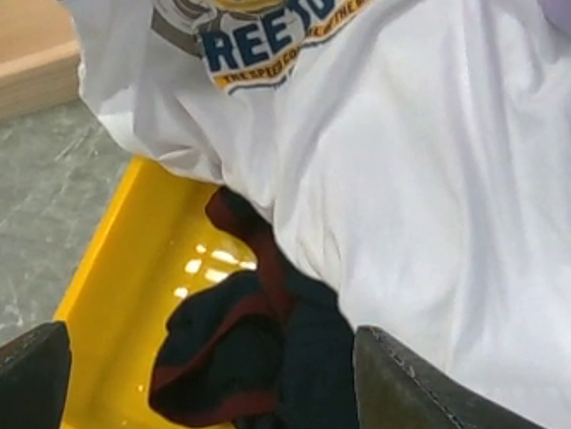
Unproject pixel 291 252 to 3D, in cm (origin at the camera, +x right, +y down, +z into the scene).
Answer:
(0.3, 2.2, 37.9)

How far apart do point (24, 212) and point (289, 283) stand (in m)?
0.267

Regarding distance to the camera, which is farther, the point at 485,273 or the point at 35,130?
the point at 35,130

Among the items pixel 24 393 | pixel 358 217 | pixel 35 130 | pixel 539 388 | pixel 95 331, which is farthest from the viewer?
pixel 35 130

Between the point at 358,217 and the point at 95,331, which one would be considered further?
the point at 95,331

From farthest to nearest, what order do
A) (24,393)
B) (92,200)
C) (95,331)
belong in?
(92,200) → (95,331) → (24,393)

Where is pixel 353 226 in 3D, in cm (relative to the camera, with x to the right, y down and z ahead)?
(3.3, 0.7, 34.4)

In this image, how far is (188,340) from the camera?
411mm

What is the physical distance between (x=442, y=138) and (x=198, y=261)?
0.203 m

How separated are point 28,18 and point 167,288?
1.064 ft

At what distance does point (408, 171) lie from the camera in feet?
1.169

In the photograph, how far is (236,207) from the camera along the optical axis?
454mm

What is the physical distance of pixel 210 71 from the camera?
43.1 centimetres

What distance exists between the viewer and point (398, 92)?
372 mm

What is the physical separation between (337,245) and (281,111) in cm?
11.1

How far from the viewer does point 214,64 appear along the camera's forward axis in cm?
42.8

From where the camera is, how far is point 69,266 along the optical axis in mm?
512

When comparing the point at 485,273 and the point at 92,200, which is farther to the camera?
the point at 92,200

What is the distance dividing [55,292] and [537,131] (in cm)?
35.6

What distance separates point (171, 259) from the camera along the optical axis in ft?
1.578

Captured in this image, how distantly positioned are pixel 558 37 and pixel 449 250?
11.6 centimetres

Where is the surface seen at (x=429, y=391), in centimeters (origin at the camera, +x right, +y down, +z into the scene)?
(2.1, 2.7, 10.2)

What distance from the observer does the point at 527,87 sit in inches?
13.53
